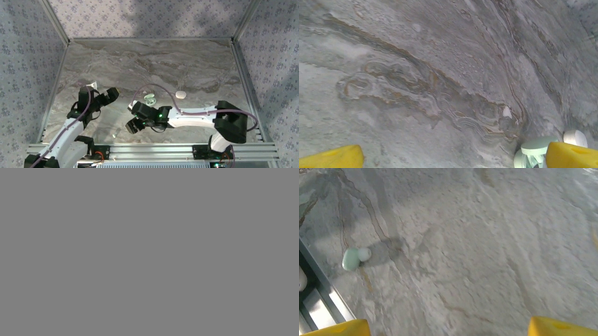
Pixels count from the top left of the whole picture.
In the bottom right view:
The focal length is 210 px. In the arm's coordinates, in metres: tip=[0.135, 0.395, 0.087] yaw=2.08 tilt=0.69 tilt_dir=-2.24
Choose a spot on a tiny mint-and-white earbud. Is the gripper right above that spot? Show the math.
Tiny mint-and-white earbud: pixel (355, 257)
Where the gripper would land: (476, 311)
Gap right in the image ≈ -0.104 m
Gap up in the image ≈ 0.047 m
Image right, in the arm's axes = (cos(yaw), sin(yaw)) = (cos(2.08), sin(2.08)) = (-0.487, 0.873)
Image up, in the arm's axes = (-sin(yaw), cos(yaw)) = (-0.873, -0.487)
Move = gap right × image right + gap up × image up = -0.104 × (-0.487, 0.873) + 0.047 × (-0.873, -0.487) = (0.010, -0.114) m
Goal = tip + move = (0.135, 0.395) + (0.010, -0.114) = (0.145, 0.281) m
Distance to move = √(0.010² + (-0.114)²) = 0.114 m
Lined up (within 0.02 m)? 0.114 ≥ 0.02, so no
